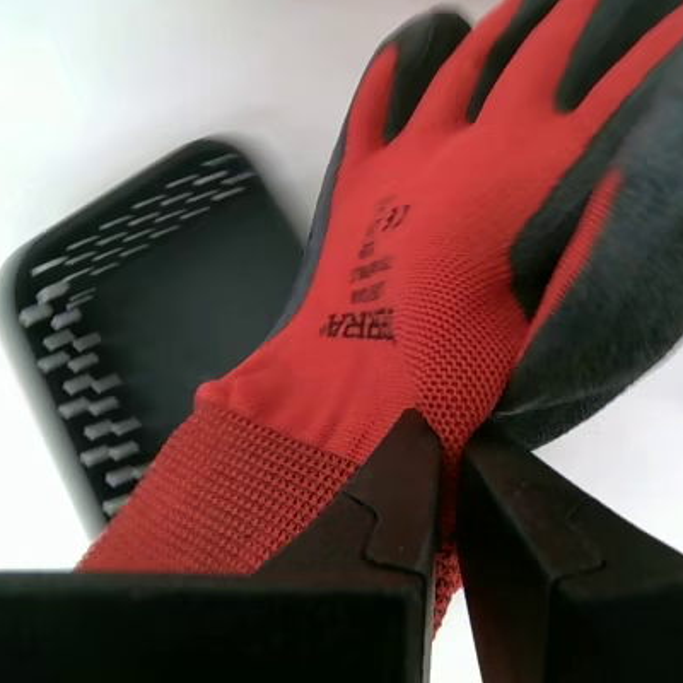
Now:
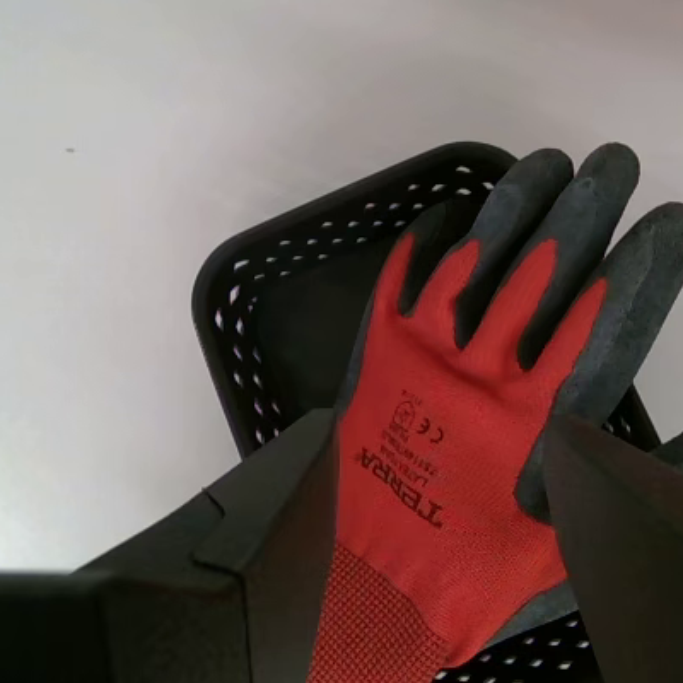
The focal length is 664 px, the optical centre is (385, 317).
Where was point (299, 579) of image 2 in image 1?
on the gripper
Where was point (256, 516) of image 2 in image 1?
on the gripper
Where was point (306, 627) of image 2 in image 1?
on the gripper
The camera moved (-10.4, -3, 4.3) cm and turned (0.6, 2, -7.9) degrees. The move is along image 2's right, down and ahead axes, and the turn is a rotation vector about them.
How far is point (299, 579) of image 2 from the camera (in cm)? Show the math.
Match in image 1: it moves with the camera, so can't triangulate
Depth by eye ≈ 7.7 cm
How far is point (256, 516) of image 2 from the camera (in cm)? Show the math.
Match in image 1: it moves with the camera, so can't triangulate
Depth by eye ≈ 6.8 cm
